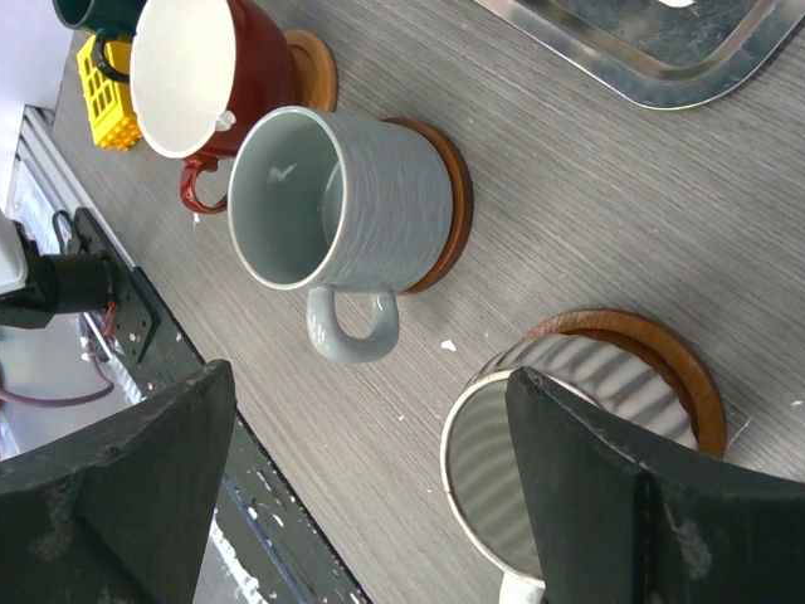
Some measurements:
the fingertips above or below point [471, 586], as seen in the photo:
above
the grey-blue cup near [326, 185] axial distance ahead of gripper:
206 mm
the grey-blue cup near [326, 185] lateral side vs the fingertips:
left
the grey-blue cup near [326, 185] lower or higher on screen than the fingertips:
higher
